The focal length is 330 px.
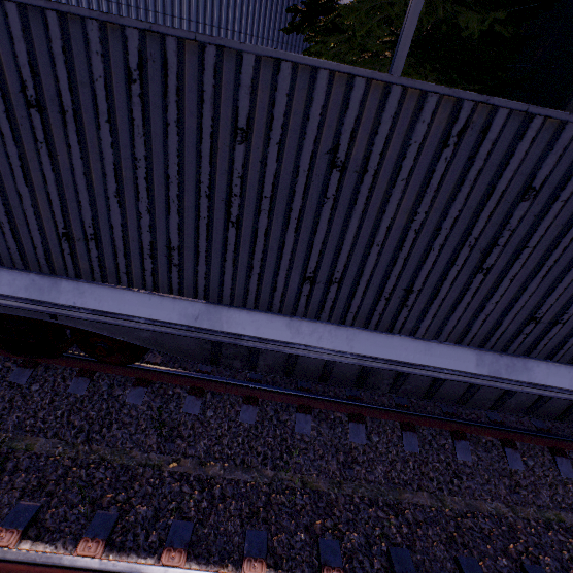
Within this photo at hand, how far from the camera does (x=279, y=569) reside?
324cm

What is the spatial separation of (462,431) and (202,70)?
5496 millimetres

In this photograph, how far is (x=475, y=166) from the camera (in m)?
2.75

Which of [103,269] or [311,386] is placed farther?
[311,386]

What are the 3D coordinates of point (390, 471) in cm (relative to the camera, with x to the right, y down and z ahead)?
(136, 244, 434)

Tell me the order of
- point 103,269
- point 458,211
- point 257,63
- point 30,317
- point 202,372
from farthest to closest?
point 202,372 > point 30,317 > point 103,269 > point 458,211 > point 257,63

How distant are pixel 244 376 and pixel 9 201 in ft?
11.6

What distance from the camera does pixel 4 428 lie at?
12.9ft

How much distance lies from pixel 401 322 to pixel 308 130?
226cm

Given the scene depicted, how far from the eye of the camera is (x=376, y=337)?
377 centimetres

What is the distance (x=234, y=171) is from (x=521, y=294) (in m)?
3.14

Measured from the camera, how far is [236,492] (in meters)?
3.83

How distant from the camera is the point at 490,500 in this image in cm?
429

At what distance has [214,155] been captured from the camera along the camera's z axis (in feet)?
9.27

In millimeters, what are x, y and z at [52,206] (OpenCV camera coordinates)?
(-2238, -762, 3144)

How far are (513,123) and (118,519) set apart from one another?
5.10 metres

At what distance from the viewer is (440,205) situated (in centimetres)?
298

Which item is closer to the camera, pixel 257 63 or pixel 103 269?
pixel 257 63

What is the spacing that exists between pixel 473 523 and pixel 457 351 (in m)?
2.16

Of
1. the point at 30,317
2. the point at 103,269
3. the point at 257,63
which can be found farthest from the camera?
the point at 30,317

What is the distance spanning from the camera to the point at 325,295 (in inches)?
141

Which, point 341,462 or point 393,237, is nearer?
point 393,237

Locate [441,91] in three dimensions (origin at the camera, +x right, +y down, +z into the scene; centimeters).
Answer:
(115, -145, 246)
